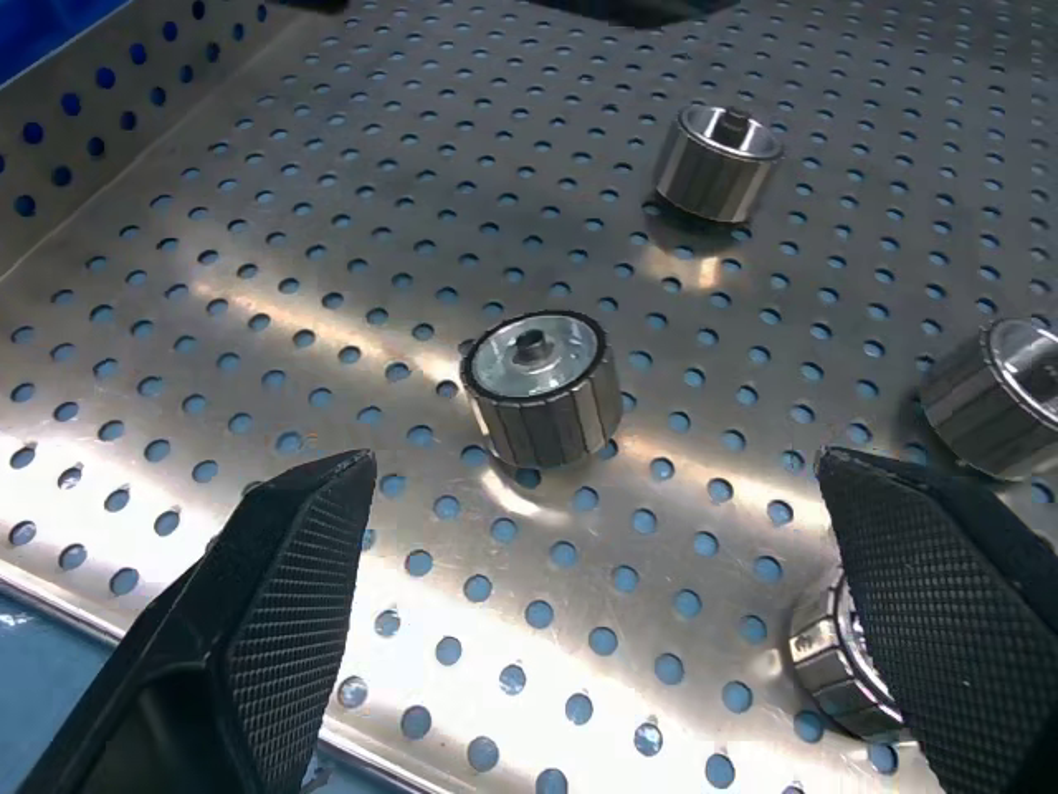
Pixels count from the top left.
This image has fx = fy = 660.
Prompt: To pick up the metal roller at 538,373, how wide is it across? (Unit: metres)
Response: Somewhere near 0.035 meters.

Prompt: What's the depth of the metal roller at 538,373 in this frame? (Unit: metres)
Response: Roughly 0.159 meters.

